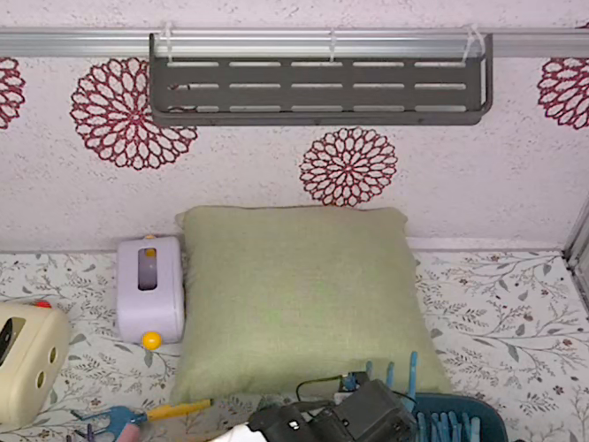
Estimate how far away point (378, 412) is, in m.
0.60
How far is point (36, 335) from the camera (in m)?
0.99
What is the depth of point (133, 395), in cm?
105.0
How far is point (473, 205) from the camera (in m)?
1.22
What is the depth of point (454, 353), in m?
1.10
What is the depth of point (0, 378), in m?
0.96
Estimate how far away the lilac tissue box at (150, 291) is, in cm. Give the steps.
Edges: (117, 291), (183, 291)
Physical size ~ 10.8 cm
Apparent size = 183 - 117 = 66 px
Focal length ~ 660 px
Distance from the camera = focal length * physical size / apparent size = 660 * 10.8 / 66 = 108.0 cm
